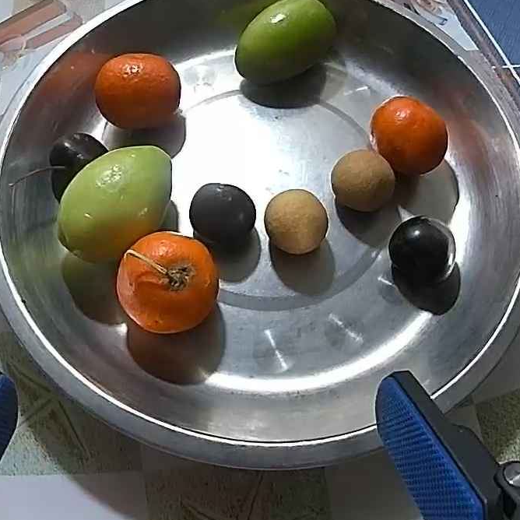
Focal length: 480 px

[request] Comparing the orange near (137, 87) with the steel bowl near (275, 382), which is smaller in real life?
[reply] The orange.
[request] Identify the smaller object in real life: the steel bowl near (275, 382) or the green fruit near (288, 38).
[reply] The green fruit.
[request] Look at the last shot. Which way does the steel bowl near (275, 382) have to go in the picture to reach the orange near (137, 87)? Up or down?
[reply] Up.
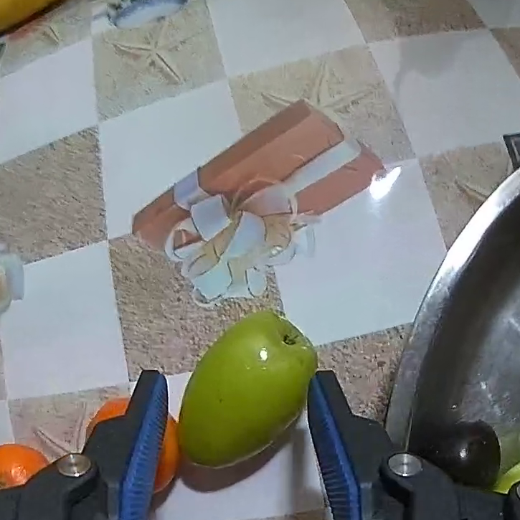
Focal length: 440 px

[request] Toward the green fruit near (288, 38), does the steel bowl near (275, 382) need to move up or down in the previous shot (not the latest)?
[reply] Up.
